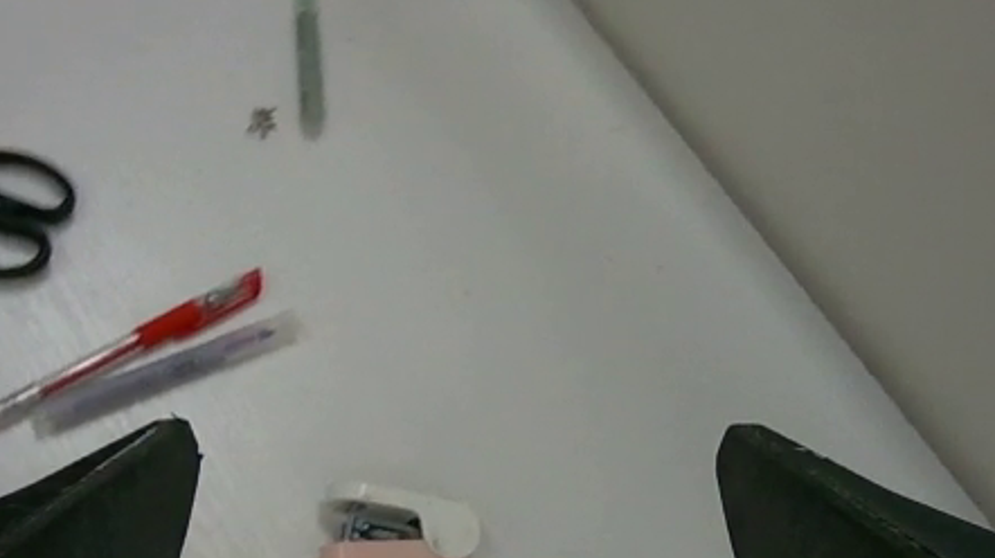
<question>Which thirds line could the red pen at 230,298 reach without crossing the centre of the frame: right or left?
a: right
b: left</question>
<answer>b</answer>
<question>Suppose the image is mirrored so that its left and right trade places. Is the red pen at 230,298 then on the right or left side?
a: left
b: right</question>
<answer>b</answer>
